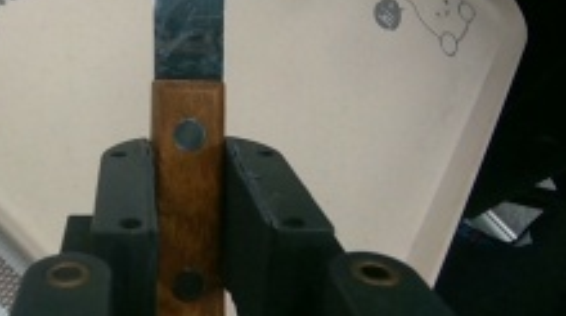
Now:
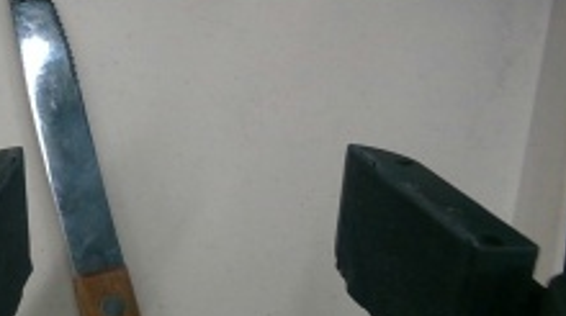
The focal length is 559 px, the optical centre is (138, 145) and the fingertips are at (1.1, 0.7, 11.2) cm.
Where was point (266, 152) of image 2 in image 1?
[301, 111]
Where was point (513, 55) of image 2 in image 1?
[453, 105]
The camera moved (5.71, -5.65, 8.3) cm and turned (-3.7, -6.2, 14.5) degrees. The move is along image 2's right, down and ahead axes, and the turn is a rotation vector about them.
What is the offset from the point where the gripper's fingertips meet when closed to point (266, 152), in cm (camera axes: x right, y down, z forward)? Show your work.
In image 1: (301, 111)
Lens distortion: small
With the camera's turn undone = (301, 111) rotated by (3.7, 6.2, -14.5) degrees = (351, 23)
Shift in y = 23 - 152 = -129 px
Pixels from centre = 23 - 145 = -122 px
Depth = (focal length * move down - pixels from centre * move ahead) / shift = (559 * (-5.65) - (-122) * 8.3) / (-129) = (-3158.35 - (-1012.6)) / (-129) = -2145.75 / (-129) = 16.6 cm
Right of the camera = (x - centre x) * depth / focal length = (266 - 138) * 16.6 / 559 = 3.8 cm
Down from the camera = (y - centre y) * depth / focal length = (152 - 145) * 16.6 / 559 = 0.2 cm
Offset = (right, down, depth) - fingertips = (3.8, 0.2, 16.6) - (1.1, 0.7, 11.2) = (2.7, -0.5, 5.4) cm
Between the fingers? no
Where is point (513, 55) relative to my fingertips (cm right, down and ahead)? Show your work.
In image 1: (453, 105)
Lens distortion: small
With the camera's turn undone = (453, 105) rotated by (3.7, 6.2, -14.5) degrees = (515, -28)
Shift in y = -28 - 55 = -83 px
Pixels from centre = -28 - 145 = -173 px
Depth = (focal length * move down - pixels from centre * move ahead) / shift = (559 * (-5.65) - (-173) * 8.3) / (-83) = (-3158.35 - (-1435.9)) / (-83) = -1722.45 / (-83) = 20.8 cm
Right of the camera = (x - centre x) * depth / focal length = (513 - 138) * 20.8 / 559 = 14.0 cm
Down from the camera = (y - centre y) * depth / focal length = (55 - 145) * 20.8 / 559 = -3.3 cm
Offset = (right, down, depth) - fingertips = (14.0, -3.3, 20.8) - (1.1, 0.7, 11.2) = (12.9, -4.0, 9.6) cm
Between the fingers? no
